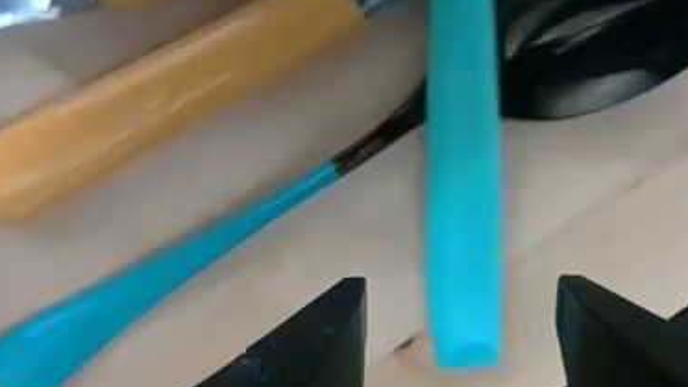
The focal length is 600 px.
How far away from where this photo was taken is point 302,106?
0.446 feet

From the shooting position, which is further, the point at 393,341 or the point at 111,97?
the point at 393,341

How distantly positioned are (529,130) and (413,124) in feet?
0.09

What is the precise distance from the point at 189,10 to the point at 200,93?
0.056ft

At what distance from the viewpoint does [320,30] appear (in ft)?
0.39

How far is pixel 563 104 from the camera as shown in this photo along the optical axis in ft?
0.41

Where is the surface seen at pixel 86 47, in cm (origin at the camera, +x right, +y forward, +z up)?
(-5.2, 12.9, 3.0)

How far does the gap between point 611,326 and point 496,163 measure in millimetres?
51

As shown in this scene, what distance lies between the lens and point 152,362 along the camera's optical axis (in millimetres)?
173

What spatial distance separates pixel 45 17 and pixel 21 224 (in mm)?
51

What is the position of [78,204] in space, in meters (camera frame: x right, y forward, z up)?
(-0.061, 0.147, -0.003)

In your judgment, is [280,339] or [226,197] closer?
[280,339]

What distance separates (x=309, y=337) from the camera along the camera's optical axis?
0.08 metres

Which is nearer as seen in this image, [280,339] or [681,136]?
[280,339]

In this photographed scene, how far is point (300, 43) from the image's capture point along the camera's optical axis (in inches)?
4.76

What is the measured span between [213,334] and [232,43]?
8.4 centimetres

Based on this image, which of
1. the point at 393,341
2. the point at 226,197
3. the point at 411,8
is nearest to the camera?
the point at 411,8

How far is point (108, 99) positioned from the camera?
127 millimetres

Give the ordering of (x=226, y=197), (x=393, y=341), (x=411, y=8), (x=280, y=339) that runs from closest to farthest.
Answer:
(x=280, y=339)
(x=411, y=8)
(x=226, y=197)
(x=393, y=341)

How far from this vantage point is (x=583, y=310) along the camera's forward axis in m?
0.09

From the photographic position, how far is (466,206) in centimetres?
12.8

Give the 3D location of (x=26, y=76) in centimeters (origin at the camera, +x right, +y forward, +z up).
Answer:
(-6.5, 13.2, 2.4)

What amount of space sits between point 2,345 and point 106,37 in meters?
0.09
